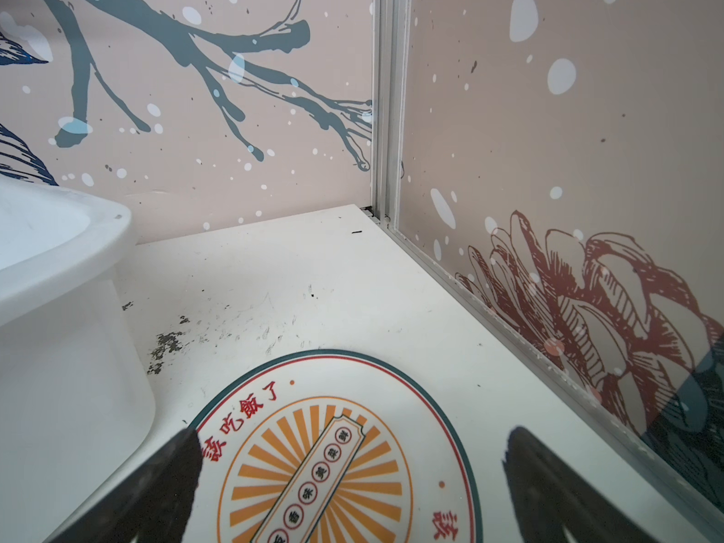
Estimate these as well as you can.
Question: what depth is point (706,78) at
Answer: 172 mm

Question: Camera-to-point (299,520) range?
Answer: 176 mm

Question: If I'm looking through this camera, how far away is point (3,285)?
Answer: 103 mm

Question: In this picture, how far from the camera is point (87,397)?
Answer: 158 mm

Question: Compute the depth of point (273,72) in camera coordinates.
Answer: 410 mm

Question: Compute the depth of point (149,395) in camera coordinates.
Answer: 209 mm

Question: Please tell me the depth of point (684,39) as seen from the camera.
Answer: 176 mm

